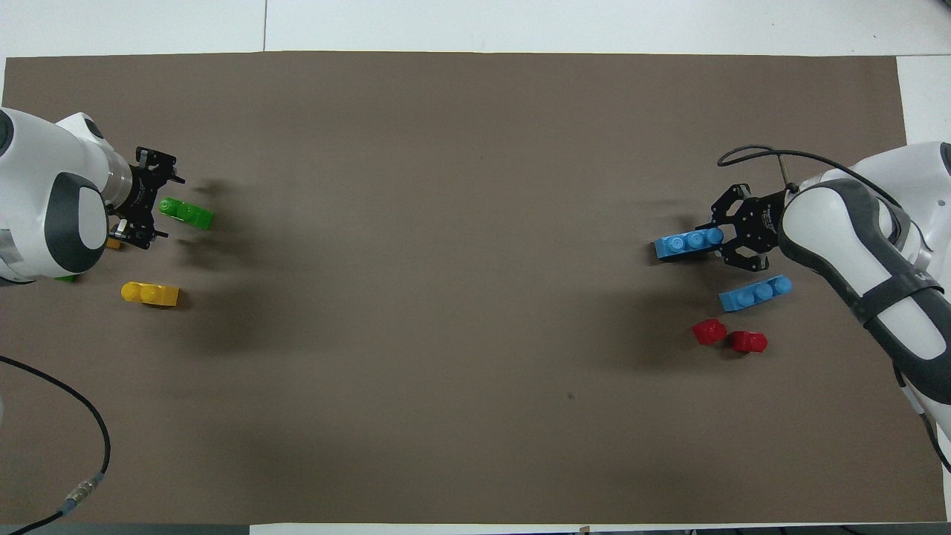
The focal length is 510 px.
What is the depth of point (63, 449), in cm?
82.1
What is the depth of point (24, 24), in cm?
91.8
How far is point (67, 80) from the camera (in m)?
0.912
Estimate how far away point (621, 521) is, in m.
0.813
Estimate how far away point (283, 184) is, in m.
0.874
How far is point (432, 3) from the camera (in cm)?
91.7
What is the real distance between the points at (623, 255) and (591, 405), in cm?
25.4
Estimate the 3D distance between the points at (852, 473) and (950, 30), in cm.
79.1
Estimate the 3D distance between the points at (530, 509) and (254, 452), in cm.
45.1
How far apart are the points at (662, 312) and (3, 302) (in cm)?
110.1
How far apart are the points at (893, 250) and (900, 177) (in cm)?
14.0
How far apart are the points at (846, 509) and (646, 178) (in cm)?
61.9
